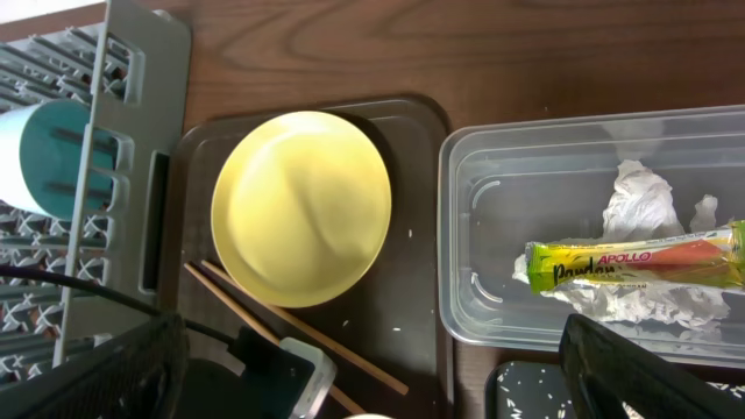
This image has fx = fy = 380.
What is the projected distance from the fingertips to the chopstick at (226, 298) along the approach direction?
~23.6 centimetres.
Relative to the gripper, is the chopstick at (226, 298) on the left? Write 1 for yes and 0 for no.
1
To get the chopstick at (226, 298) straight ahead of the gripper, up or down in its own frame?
Down.
